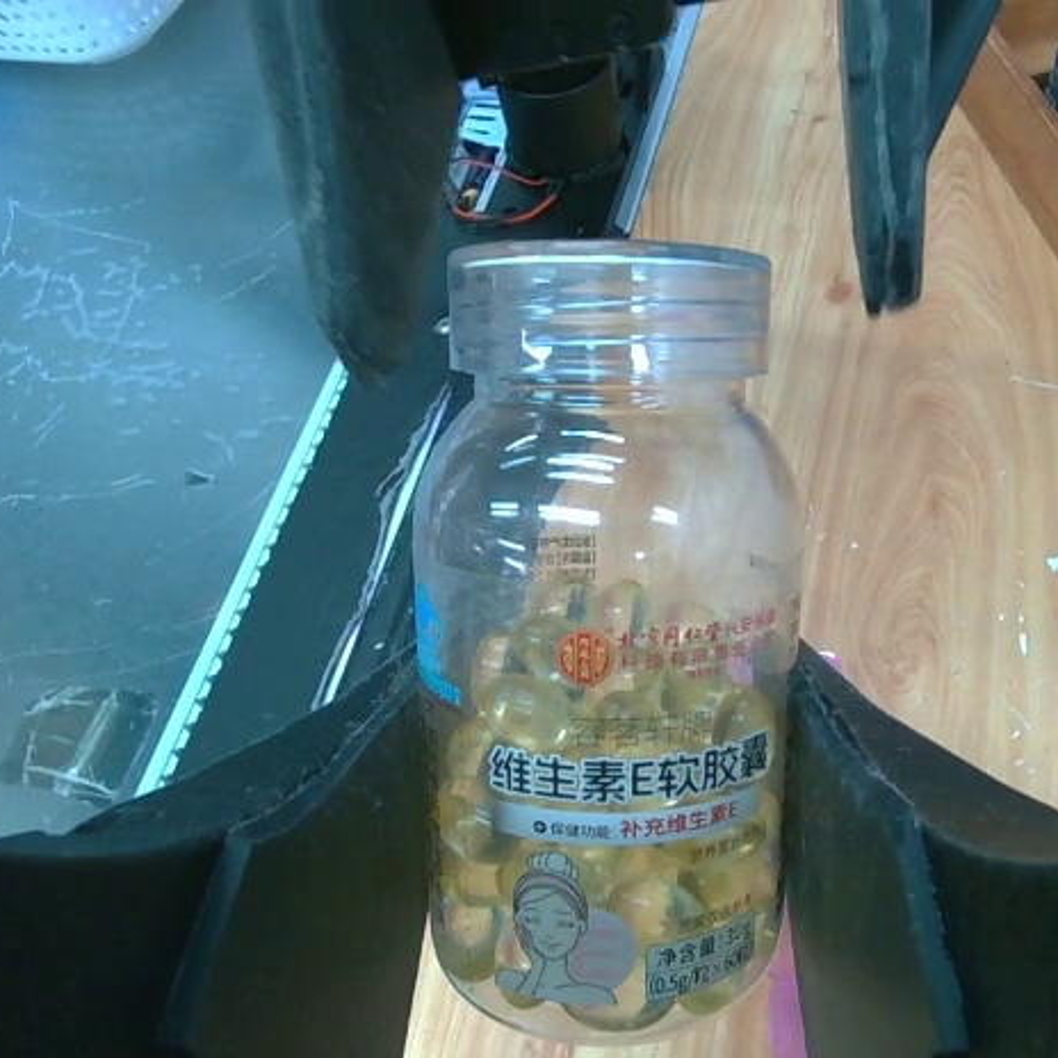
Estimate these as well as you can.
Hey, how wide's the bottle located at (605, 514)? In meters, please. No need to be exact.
0.05 m
